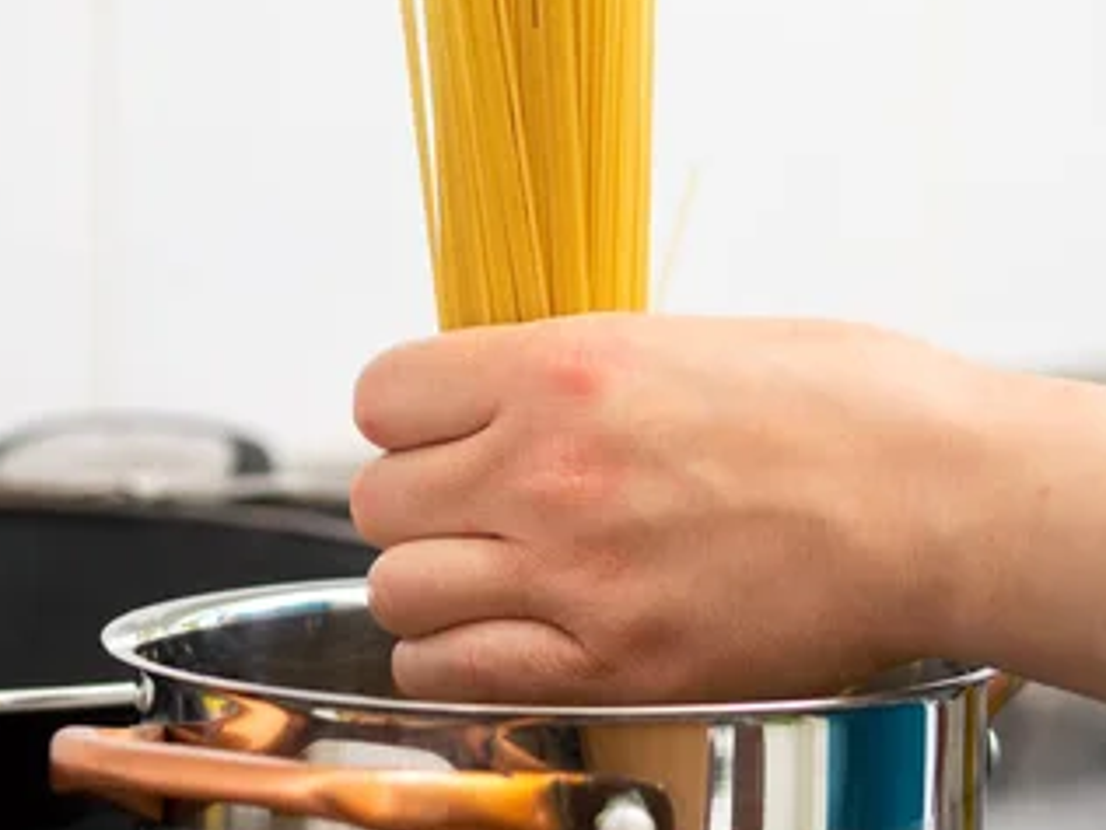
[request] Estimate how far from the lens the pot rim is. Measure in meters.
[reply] 1.31 metres.
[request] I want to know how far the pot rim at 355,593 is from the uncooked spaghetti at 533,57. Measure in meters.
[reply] 0.15 metres.
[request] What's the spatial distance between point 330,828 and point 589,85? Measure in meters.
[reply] 0.20 metres.
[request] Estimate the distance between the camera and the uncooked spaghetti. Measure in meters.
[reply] 1.23 metres.
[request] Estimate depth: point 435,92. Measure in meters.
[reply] 1.26 metres.
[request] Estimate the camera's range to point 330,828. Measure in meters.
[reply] 1.15 metres.
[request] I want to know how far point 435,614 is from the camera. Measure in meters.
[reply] 1.22 metres.
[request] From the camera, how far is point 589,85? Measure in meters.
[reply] 1.24 metres.
